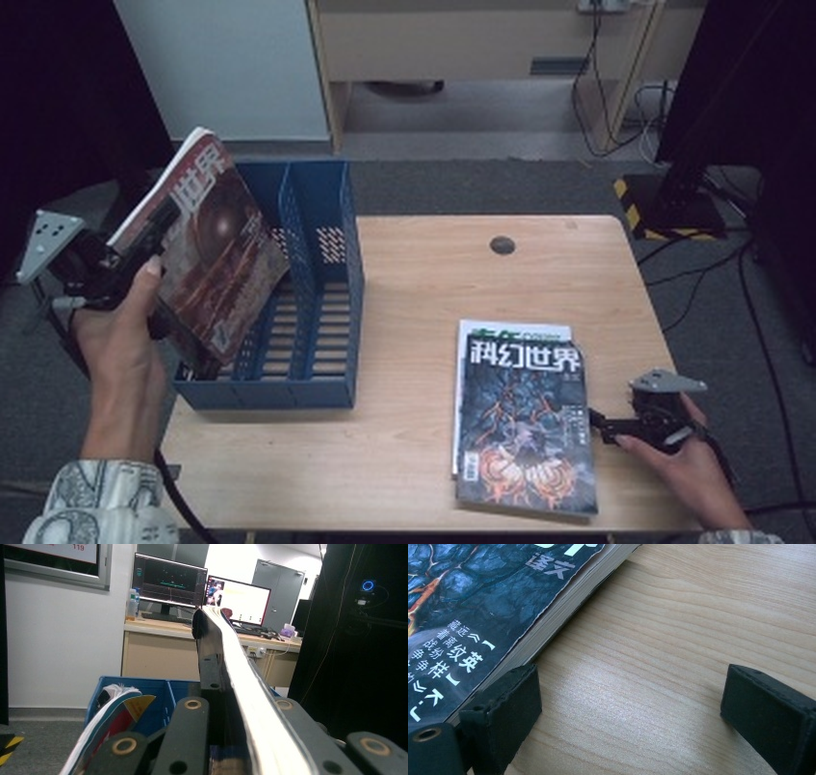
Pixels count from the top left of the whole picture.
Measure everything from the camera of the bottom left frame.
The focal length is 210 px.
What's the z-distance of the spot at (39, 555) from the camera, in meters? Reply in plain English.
The spot at (39, 555) appears at a camera distance of 1.13 metres.

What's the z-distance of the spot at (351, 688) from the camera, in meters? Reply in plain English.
The spot at (351, 688) appears at a camera distance of 1.50 metres.

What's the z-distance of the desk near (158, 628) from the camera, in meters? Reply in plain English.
The desk near (158, 628) appears at a camera distance of 1.43 metres.

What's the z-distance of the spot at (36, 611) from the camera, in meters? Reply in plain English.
The spot at (36, 611) appears at a camera distance of 1.20 metres.

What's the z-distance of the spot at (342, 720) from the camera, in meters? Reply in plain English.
The spot at (342, 720) appears at a camera distance of 1.55 metres.

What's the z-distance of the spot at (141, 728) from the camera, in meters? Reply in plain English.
The spot at (141, 728) appears at a camera distance of 0.30 metres.

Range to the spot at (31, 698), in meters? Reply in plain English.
The spot at (31, 698) appears at a camera distance of 1.36 metres.

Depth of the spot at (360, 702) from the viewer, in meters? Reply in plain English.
From the lens, the spot at (360, 702) is about 1.43 metres away.

